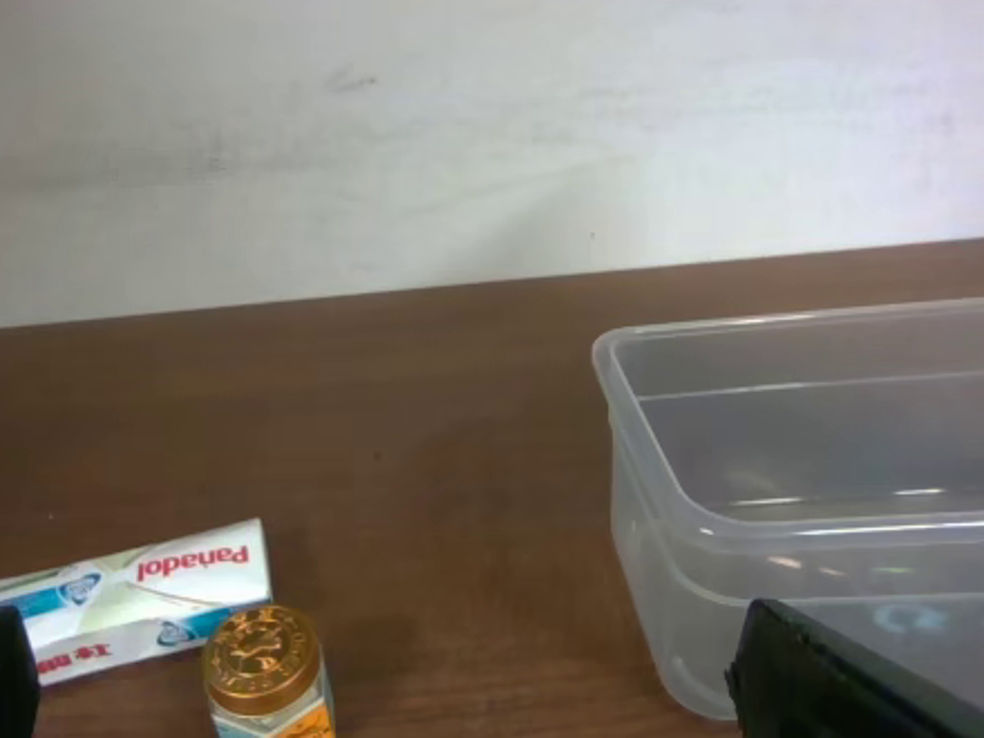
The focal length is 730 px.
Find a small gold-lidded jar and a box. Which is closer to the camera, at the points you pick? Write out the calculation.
Small gold-lidded jar: at (262, 663), depth ≈ 23.8 cm
Box: at (117, 609), depth ≈ 29.6 cm
Compare the depths: 23.8 < 29.6
Answer: small gold-lidded jar
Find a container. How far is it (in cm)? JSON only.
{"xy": [859, 448], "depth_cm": 32.4}
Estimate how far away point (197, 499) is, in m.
0.404
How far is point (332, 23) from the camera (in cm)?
53.0
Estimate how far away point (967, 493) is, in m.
0.338
